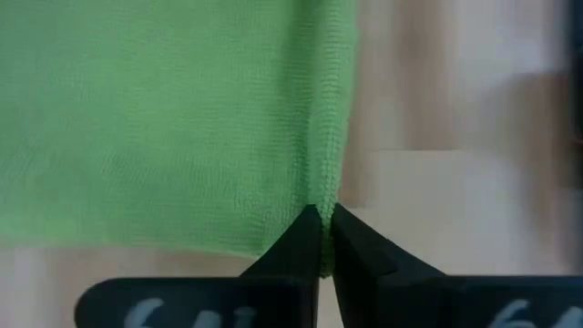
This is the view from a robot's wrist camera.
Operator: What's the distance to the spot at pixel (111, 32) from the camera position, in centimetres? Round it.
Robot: 13 centimetres
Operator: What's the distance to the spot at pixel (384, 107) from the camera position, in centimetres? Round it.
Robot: 13 centimetres
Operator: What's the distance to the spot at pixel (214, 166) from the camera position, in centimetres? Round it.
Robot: 12 centimetres
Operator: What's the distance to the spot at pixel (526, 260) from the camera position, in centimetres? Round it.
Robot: 13 centimetres
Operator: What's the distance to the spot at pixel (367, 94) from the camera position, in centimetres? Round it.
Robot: 13 centimetres
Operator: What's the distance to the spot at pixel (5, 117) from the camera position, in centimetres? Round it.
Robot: 12 centimetres
